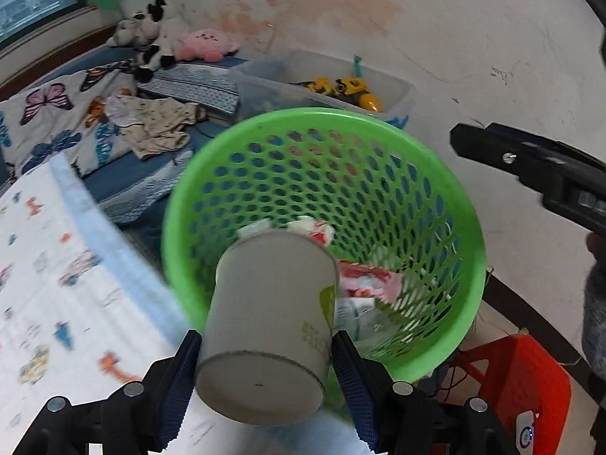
> Which side of the green basket at (x=398, y=212) would you tap to send it away from the middle of the picture, right or left?
left
> If the pink wrapper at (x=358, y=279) were pushed straight away from the white paper cup, which way would it move from the camera's view, left or right?
right
> If pixels are streamed from the bottom row upward, does the white paper cup arrive after the pink wrapper?
no
> Putting the pink wrapper into the spot the white paper cup currently occupies means moving it which way in the image, right or left?
left
> In an upside-down mirrored copy of this picture, flipped only top to bottom, which half holds the part of the green basket at (x=398, y=212): left or right?
right
> Suppose a leash fixed at the camera lets a toy go as far as the pink wrapper at most. Could the toy get to the white paper cup?
yes
